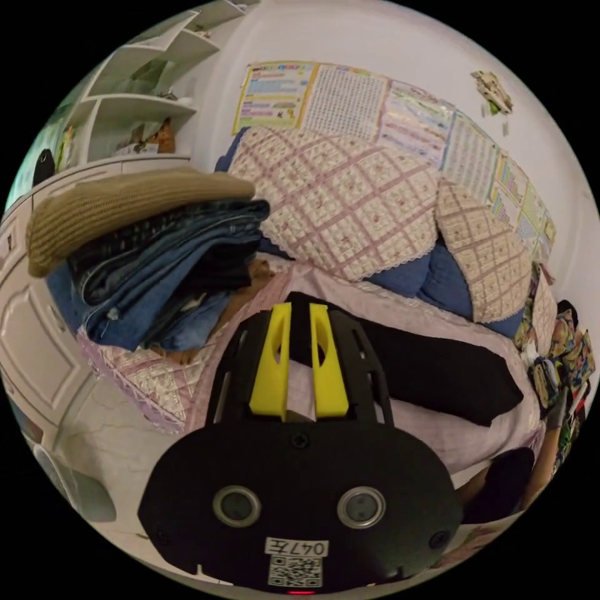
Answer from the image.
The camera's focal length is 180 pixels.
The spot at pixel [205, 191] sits 0.341 m from the camera.
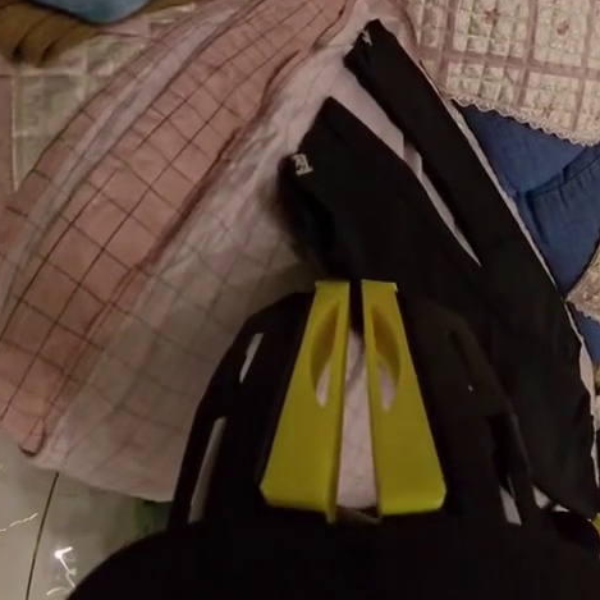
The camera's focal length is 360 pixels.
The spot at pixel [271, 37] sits 0.383 m from the camera.
